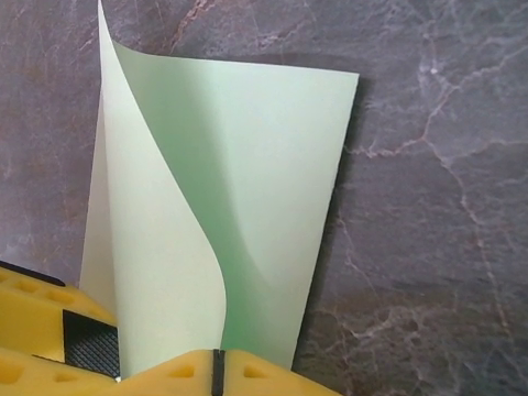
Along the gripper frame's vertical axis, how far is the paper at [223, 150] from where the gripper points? Move the gripper 4 cm up.
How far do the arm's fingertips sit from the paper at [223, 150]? The paper is 5 cm away.
